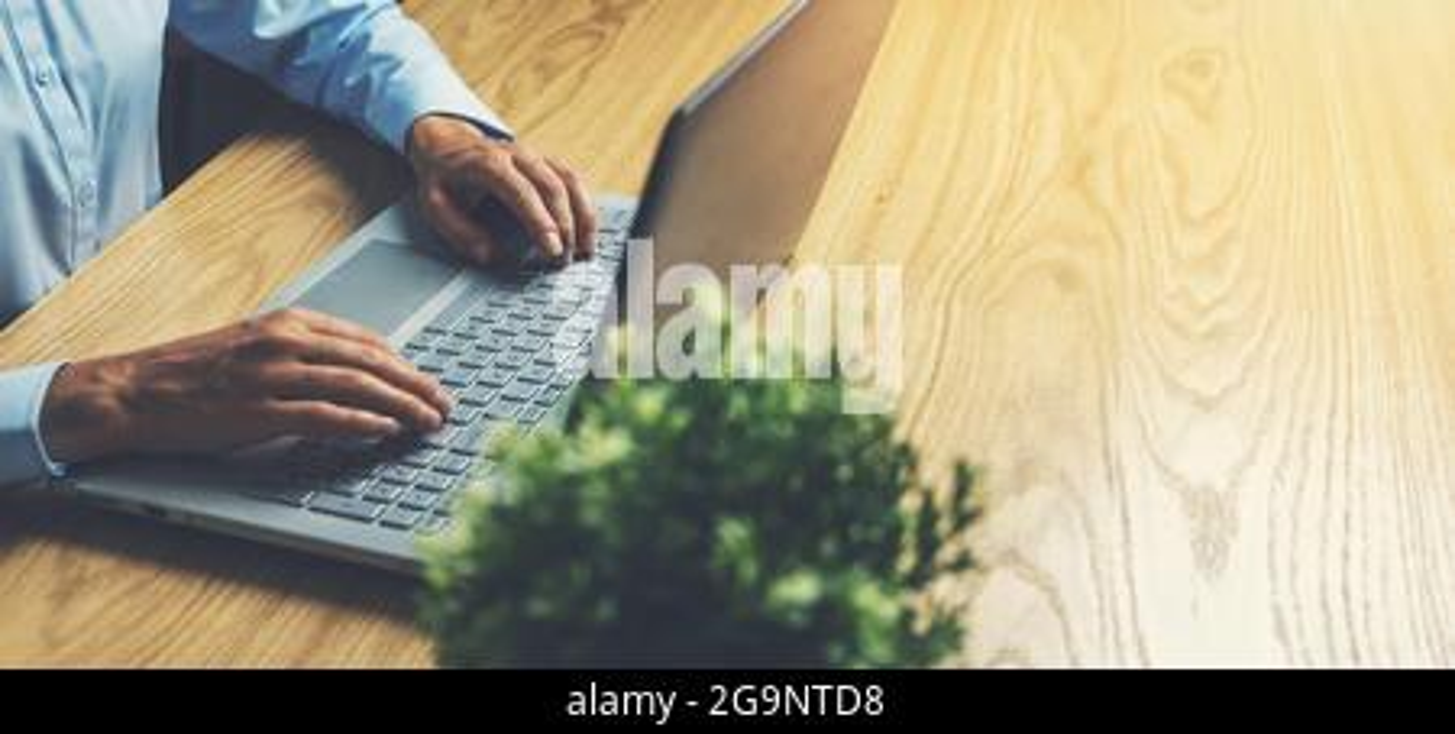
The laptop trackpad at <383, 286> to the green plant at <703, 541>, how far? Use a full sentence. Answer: From the laptop trackpad at <383, 286> to the green plant at <703, 541> it is 54 cm.
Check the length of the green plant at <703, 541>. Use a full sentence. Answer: A ruler laid along the green plant at <703, 541> would read about 21 cm.
